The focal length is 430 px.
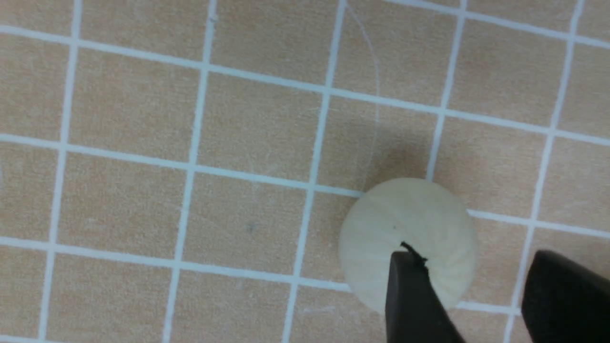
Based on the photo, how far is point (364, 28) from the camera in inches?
6.68

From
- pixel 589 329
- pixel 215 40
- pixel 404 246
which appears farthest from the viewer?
pixel 215 40

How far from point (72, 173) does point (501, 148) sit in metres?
0.171

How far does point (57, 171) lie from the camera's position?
165 millimetres

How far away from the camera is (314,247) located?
0.579 ft

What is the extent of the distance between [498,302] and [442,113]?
0.278 ft

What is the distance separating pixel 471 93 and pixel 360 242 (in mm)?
78

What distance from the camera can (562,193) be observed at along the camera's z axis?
0.184 m

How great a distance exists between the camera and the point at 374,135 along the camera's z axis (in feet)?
0.572

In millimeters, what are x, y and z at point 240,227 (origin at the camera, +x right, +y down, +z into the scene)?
(-27, 21, 173)

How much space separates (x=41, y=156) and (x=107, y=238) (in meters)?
0.040

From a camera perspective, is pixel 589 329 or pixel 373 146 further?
pixel 373 146

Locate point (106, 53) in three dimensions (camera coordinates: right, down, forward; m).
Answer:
(-0.076, -0.046, 0.163)

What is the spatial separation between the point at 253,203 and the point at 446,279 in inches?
3.06

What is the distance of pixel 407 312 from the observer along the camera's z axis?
0.275ft

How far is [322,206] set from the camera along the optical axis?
0.175 metres

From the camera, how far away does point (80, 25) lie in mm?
161

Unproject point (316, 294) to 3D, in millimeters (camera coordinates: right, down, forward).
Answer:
(4, 49, 179)

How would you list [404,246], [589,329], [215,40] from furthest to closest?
[215,40]
[404,246]
[589,329]

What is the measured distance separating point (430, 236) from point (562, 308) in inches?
2.01

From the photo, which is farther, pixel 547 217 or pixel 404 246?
pixel 547 217

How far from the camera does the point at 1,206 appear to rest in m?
0.165
